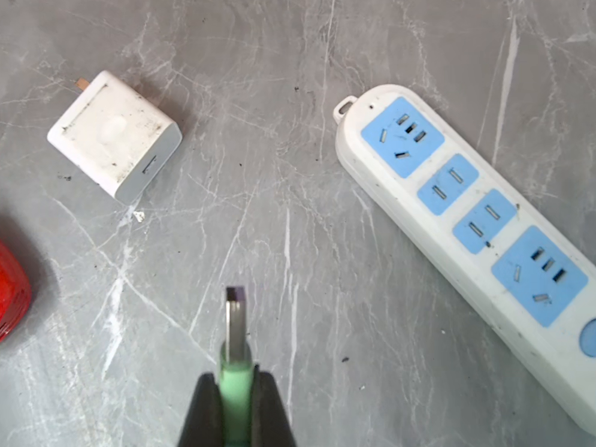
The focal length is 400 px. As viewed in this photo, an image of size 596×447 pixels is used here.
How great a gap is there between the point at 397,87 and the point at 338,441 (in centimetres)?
18.0

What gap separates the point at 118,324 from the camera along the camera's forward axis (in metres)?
0.23

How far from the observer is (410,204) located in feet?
0.73

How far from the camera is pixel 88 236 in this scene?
0.765ft

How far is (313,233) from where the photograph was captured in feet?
0.80

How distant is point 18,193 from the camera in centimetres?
23.4

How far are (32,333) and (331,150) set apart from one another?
20.4 cm

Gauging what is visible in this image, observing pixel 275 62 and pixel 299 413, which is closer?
pixel 299 413

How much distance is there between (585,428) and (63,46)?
0.36 m

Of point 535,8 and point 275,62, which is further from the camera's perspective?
point 535,8

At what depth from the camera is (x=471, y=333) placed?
0.24 metres

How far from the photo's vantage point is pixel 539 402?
0.24m

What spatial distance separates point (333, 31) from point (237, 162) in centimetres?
10.9

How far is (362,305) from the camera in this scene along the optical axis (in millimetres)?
241

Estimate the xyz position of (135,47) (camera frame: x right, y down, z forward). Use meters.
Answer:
(-0.113, -0.115, 0.256)

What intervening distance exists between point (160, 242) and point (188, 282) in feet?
0.09

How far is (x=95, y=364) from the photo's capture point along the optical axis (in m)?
0.22

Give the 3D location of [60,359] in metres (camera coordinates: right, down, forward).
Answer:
(-0.135, 0.071, 0.221)

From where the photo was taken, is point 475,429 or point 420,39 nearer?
point 475,429

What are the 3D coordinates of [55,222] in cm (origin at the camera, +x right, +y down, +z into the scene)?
(-15.1, 0.0, 23.3)

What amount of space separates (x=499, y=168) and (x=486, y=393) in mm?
117
